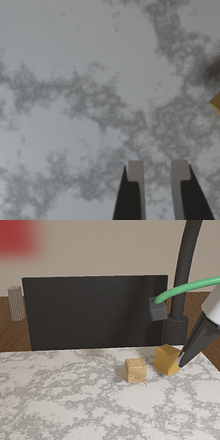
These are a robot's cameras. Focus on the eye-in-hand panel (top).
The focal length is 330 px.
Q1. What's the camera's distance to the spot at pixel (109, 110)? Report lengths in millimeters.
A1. 170 mm

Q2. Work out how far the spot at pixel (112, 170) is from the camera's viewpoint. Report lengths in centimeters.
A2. 17.7 cm

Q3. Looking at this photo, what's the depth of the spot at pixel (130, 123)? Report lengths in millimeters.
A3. 171 mm

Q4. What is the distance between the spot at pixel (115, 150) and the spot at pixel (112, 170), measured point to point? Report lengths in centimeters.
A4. 1.1 cm

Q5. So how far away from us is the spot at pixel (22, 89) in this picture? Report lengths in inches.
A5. 6.6 in

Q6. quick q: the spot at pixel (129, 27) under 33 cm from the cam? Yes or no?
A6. yes

